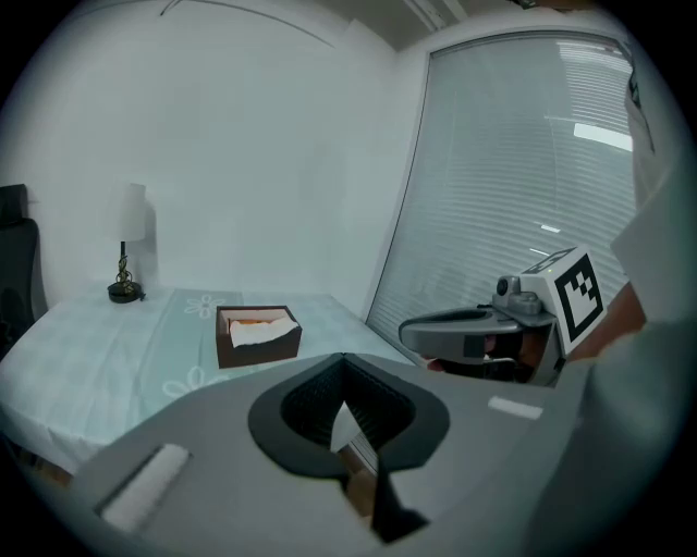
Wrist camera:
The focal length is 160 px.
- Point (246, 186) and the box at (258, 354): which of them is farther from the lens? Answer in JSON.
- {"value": "point (246, 186)"}
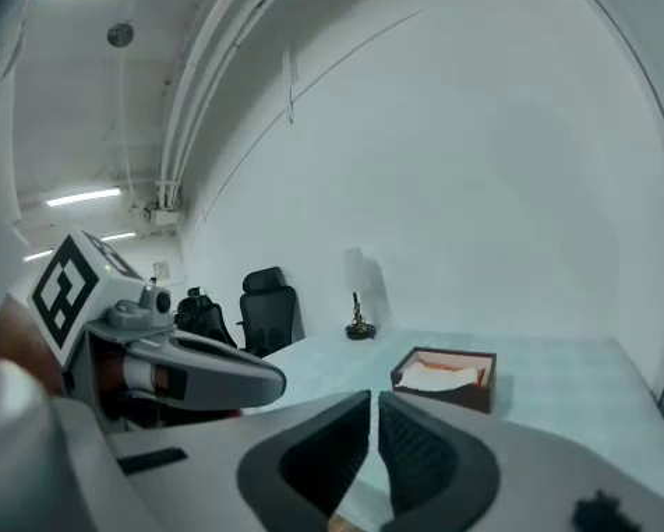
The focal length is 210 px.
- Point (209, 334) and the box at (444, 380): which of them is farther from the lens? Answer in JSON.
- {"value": "point (209, 334)"}
